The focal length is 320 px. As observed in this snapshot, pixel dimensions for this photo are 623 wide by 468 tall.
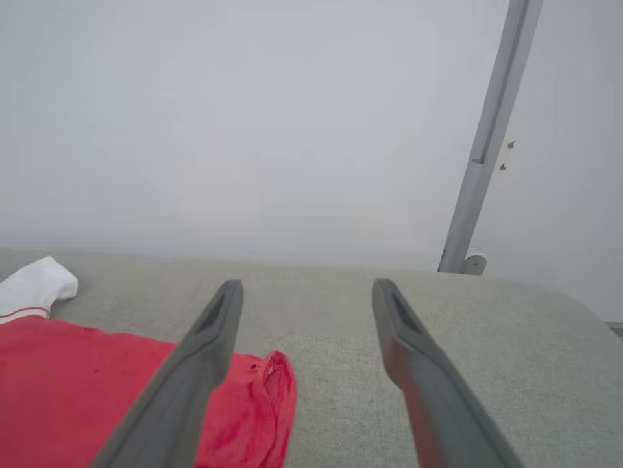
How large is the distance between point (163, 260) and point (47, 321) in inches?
6.20

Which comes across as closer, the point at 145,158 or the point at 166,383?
the point at 166,383

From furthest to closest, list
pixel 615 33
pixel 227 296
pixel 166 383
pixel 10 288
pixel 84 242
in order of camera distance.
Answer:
pixel 84 242 > pixel 615 33 > pixel 10 288 > pixel 227 296 > pixel 166 383

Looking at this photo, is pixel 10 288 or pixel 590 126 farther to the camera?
pixel 590 126

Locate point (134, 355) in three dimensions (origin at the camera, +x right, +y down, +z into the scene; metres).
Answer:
(-0.164, 0.113, 0.290)

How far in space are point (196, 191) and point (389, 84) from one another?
1.212ft

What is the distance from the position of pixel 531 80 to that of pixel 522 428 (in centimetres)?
50.3

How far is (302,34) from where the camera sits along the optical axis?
1.461 ft

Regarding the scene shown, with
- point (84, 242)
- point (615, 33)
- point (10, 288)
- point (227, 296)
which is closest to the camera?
point (227, 296)

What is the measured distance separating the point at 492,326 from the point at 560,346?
67 millimetres

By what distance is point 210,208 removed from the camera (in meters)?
0.59

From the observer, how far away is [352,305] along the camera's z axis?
14.76 inches

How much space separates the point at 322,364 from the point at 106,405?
0.18m

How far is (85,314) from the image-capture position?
35.2 centimetres

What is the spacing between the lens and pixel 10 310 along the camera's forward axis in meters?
0.34

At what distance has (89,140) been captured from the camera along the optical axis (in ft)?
1.74

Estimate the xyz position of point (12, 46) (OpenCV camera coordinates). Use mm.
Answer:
(-460, -289, 455)

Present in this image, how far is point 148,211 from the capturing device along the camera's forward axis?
59.7 centimetres

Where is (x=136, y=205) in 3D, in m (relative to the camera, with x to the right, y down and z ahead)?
(-0.330, -0.053, 0.590)

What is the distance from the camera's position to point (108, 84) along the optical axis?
1.589 feet

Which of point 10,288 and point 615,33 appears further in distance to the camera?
point 615,33

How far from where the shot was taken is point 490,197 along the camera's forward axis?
61.1cm

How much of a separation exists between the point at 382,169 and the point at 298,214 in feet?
0.55
